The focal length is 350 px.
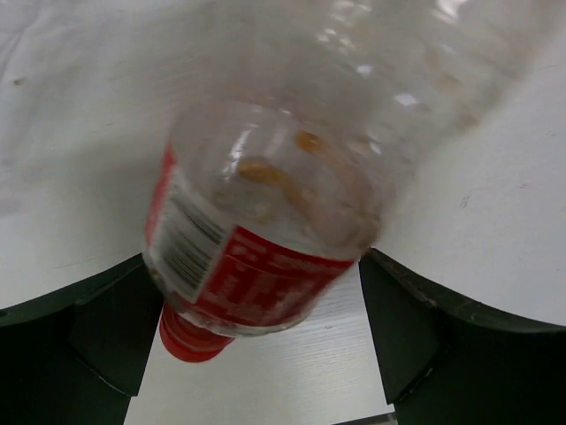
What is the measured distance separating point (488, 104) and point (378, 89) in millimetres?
43

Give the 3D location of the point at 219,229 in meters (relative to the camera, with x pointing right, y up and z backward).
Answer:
(-0.015, -0.004, -0.092)

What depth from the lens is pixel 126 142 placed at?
0.120 meters

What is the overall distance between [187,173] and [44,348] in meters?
0.053

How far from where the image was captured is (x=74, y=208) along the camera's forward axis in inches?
5.28

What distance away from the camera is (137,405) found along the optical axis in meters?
0.229

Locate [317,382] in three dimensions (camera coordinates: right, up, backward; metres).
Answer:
(0.028, -0.113, -0.234)

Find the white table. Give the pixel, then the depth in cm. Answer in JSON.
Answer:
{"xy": [72, 177], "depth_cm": 12.6}

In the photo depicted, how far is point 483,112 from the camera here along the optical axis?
0.411 ft

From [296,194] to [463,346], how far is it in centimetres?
6.1

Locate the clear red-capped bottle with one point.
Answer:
(264, 220)

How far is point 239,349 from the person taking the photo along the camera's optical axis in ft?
0.660

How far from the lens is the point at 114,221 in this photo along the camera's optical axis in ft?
0.459

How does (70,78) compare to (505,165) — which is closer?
(70,78)

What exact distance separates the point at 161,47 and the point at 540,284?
0.723 feet

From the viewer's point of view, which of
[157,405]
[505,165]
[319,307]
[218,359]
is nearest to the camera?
[505,165]

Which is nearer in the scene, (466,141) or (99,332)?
(99,332)

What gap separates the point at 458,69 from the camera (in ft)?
0.378

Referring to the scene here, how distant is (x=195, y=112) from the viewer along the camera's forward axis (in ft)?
0.380
